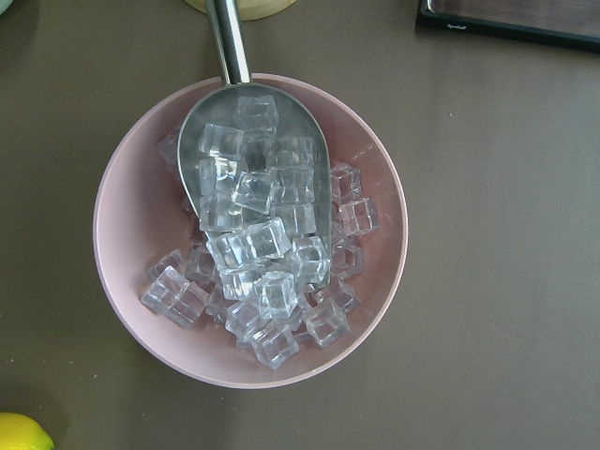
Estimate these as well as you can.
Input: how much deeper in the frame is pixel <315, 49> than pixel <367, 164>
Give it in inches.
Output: It's 3.0 inches deeper.
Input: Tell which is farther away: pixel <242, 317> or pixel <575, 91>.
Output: Pixel <575, 91>, by depth.
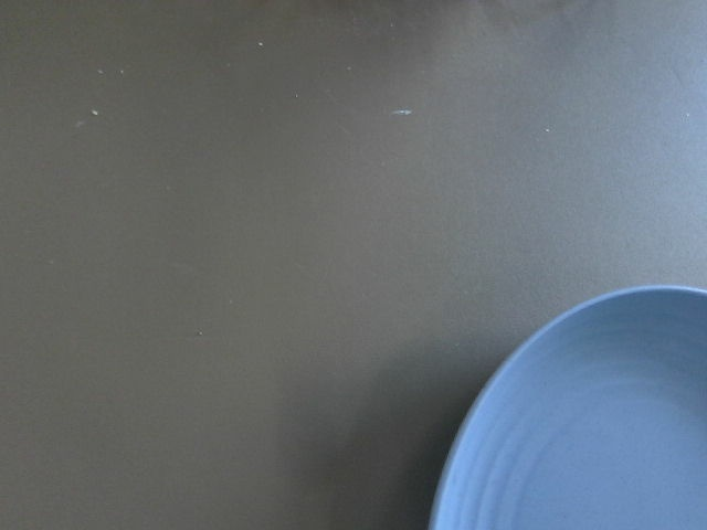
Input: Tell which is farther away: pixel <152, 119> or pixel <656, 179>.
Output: Pixel <656, 179>, by depth.
